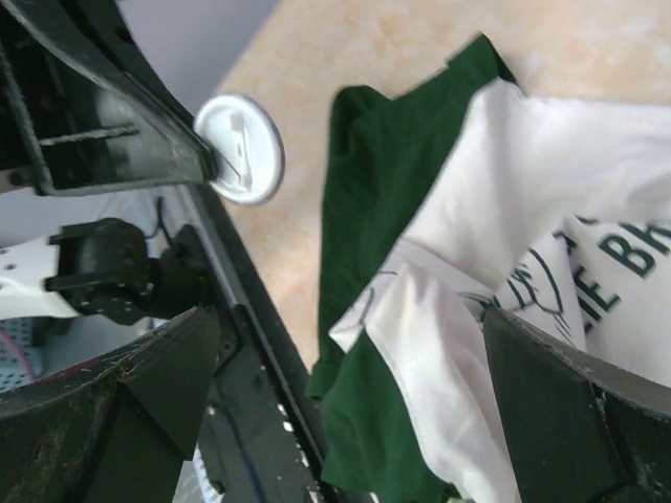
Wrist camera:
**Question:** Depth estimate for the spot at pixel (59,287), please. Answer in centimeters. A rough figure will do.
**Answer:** 40 cm

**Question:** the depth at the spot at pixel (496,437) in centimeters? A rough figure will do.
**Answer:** 19 cm

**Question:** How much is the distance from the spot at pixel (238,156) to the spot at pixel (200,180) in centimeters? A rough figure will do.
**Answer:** 2 cm

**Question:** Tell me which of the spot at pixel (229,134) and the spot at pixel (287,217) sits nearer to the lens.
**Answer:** the spot at pixel (229,134)

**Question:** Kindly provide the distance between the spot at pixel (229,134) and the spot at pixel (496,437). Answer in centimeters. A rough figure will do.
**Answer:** 17 cm

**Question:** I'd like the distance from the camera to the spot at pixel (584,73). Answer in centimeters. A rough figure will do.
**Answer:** 32 cm

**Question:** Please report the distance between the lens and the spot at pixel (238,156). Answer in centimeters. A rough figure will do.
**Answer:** 18 cm

